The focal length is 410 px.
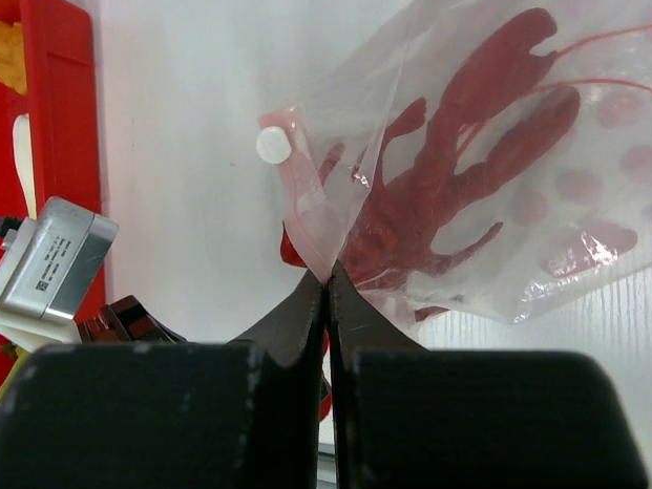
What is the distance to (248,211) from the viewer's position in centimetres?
40.3

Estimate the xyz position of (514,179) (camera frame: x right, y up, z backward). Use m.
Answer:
(0.139, 0.048, -0.300)

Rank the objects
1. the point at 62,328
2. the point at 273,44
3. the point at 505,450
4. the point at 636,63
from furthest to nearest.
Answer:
the point at 273,44 > the point at 636,63 > the point at 62,328 > the point at 505,450

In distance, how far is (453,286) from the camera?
31.1 cm

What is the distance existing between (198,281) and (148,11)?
0.297 meters

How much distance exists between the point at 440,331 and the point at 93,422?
32.3 centimetres

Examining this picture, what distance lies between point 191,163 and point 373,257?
24.8 cm

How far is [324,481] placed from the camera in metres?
0.383

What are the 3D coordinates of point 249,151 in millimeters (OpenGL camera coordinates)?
(-76, 93, -399)

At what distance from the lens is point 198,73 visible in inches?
16.41

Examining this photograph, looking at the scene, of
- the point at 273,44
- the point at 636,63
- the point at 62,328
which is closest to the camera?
the point at 62,328

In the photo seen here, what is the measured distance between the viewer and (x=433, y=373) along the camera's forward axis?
0.107 feet

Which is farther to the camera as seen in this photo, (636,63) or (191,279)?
(191,279)

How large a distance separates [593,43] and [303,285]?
0.945ft

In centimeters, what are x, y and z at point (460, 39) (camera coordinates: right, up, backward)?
(10.2, 15.7, -30.9)

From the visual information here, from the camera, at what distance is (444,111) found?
31.0 cm

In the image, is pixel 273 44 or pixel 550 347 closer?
pixel 550 347

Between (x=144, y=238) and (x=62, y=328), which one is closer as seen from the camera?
(x=62, y=328)

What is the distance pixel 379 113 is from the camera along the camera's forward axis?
1.055ft

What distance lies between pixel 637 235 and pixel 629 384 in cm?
11.0

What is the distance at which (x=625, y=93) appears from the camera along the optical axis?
0.913 ft

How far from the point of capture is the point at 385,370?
1.29 inches
